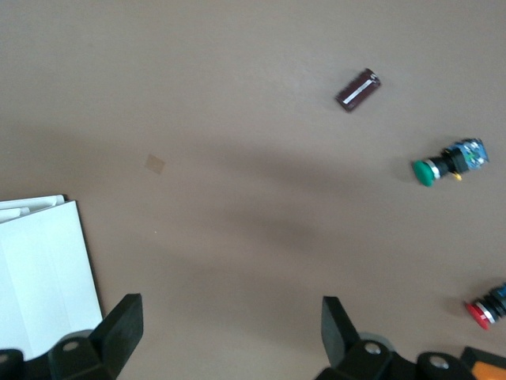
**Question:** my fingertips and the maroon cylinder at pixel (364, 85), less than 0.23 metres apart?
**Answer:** No

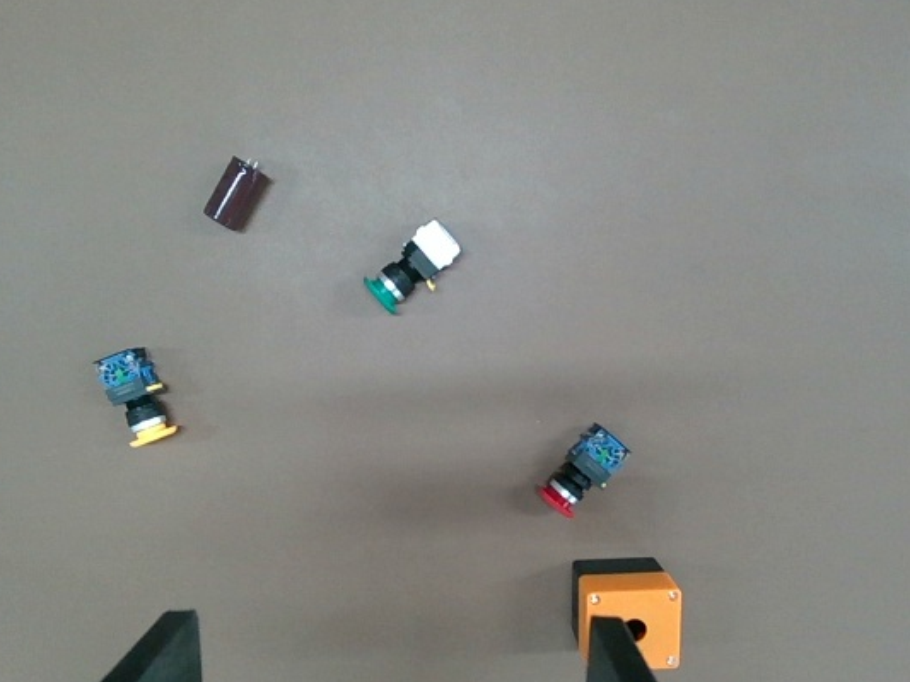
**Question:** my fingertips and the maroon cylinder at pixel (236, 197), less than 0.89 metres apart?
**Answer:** Yes

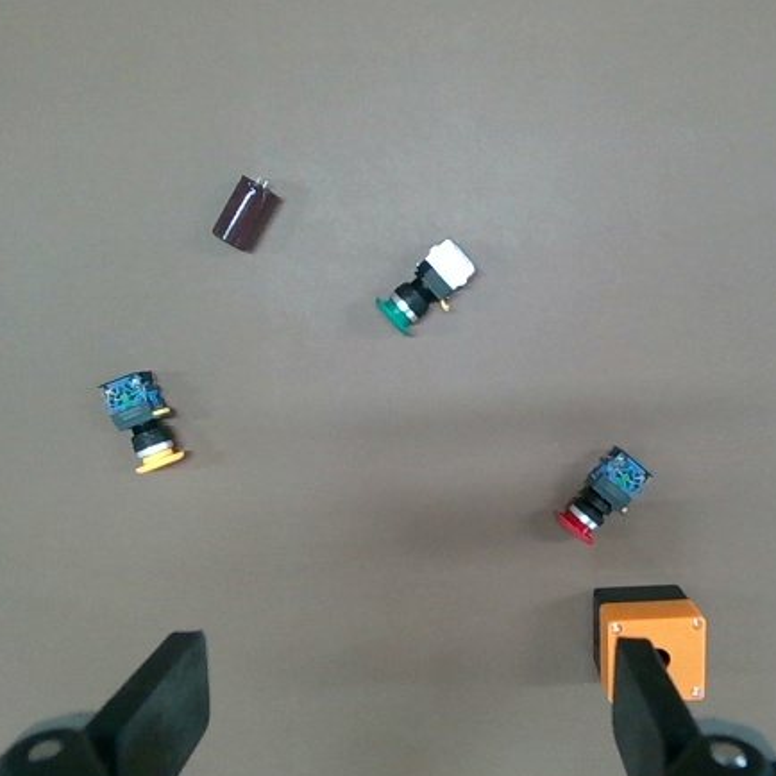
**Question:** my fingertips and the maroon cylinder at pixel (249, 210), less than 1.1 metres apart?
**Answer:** Yes

